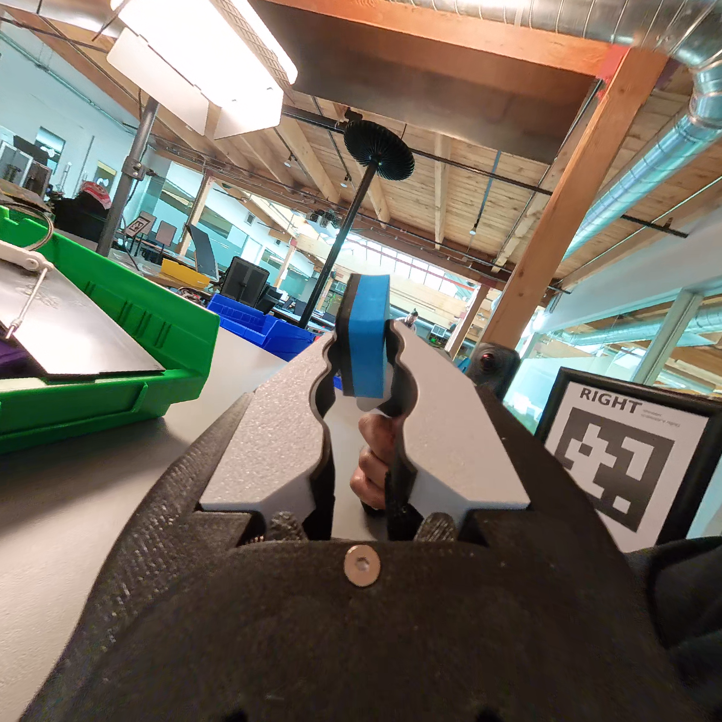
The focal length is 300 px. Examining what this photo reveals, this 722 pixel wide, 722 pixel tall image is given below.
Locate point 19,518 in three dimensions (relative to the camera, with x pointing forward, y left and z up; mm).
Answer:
(141, 159, -73)

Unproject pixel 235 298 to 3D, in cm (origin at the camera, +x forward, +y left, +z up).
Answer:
(218.5, 90.5, 45.4)

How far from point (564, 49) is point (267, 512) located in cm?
262.5

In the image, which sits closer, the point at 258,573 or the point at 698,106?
the point at 258,573

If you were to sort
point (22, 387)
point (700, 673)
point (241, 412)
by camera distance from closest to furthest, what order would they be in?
point (241, 412) < point (22, 387) < point (700, 673)

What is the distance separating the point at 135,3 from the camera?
0.468 m

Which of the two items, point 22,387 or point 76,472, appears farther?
point 76,472

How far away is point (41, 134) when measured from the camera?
16.370ft

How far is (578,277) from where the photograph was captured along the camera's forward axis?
4692 millimetres

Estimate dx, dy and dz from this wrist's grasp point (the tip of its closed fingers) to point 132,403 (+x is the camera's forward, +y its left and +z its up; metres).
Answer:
(0.056, 0.157, -0.046)

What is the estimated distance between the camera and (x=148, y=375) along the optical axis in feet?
0.727

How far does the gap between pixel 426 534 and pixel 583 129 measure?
11.013 ft

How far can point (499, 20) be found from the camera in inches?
56.48

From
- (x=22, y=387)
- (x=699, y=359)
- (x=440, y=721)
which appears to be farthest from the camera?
(x=699, y=359)

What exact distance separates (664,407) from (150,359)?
26.36 inches

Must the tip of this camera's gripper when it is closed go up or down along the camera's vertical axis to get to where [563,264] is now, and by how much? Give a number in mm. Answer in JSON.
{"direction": "up", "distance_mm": 1563}

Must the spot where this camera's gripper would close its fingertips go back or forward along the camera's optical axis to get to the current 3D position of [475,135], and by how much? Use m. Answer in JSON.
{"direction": "forward", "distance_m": 1.766}

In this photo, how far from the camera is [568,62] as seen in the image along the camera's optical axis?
67.19 inches

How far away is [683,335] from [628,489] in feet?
13.974

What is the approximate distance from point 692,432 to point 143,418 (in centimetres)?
67.4

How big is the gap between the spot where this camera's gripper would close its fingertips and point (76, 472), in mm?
188

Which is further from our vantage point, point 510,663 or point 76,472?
point 76,472

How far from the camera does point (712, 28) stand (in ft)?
3.812

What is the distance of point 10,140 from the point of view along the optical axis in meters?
4.730

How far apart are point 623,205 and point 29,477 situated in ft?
10.296

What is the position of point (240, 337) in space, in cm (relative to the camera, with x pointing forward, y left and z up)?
(72.9, 29.0, 5.6)

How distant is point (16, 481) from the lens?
156 mm
